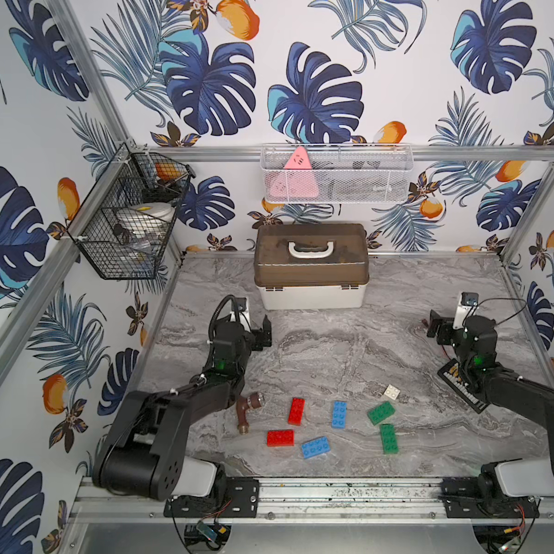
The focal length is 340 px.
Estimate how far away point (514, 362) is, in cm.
97.7
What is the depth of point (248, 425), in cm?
85.6
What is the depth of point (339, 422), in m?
0.854
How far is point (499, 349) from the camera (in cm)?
100.1
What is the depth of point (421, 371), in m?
0.959
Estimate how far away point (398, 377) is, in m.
0.947
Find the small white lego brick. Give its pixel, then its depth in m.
(391, 391), 0.903 m
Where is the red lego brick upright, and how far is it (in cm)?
(297, 404), 88.1 cm
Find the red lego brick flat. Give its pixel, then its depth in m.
(274, 436), 0.832 m
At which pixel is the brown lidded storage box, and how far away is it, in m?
(311, 270), 0.955 m
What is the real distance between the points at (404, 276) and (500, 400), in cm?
60.8
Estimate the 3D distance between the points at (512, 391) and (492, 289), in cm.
63.0
